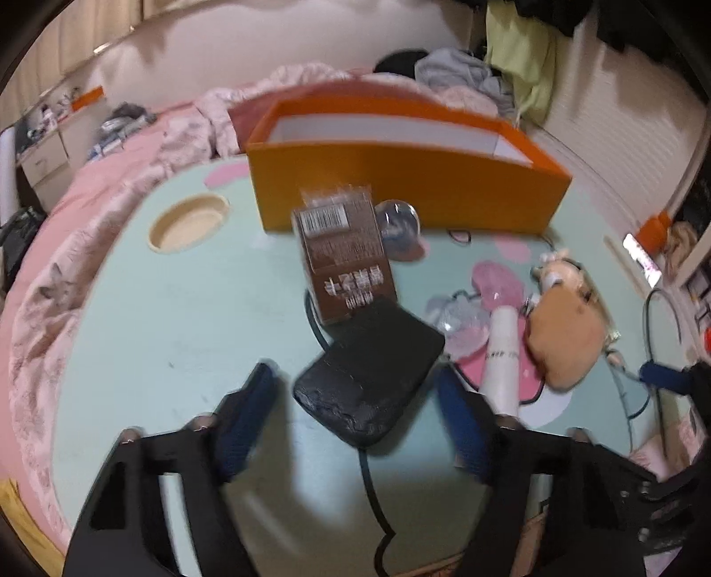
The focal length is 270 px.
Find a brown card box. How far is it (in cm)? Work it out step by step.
Location: (346, 265)
Endpoints: (305, 268), (382, 247)
Span in the image = sqrt((382 - 305)^2 + (268 - 247)^2) = 80 px
Physical span: about 3.8 cm
Distance = focal length * physical span / span in the image = 270 * 3.8 / 80 = 12.8 cm
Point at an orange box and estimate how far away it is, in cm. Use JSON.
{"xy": [467, 171], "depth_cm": 15.0}
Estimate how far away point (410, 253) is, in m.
0.18
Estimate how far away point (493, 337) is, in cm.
12.5
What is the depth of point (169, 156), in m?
0.41
